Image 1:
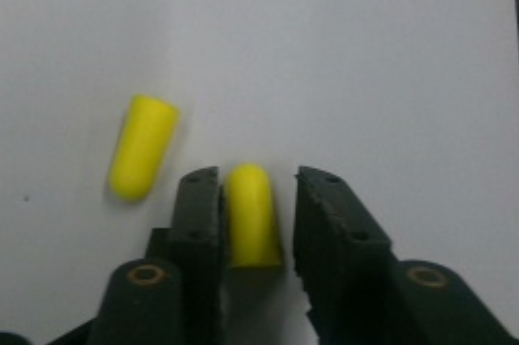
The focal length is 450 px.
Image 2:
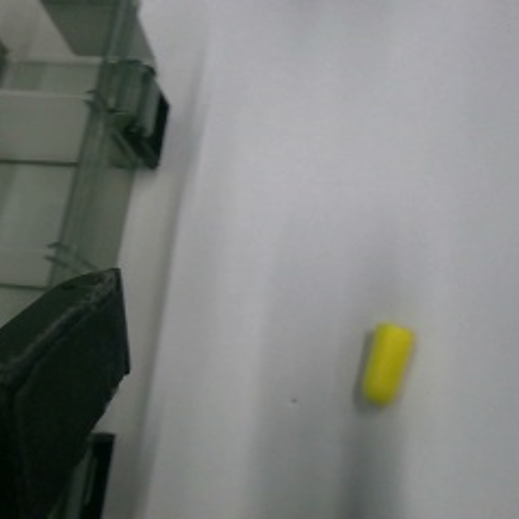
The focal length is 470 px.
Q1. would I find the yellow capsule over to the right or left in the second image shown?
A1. right

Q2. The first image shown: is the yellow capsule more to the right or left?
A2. left

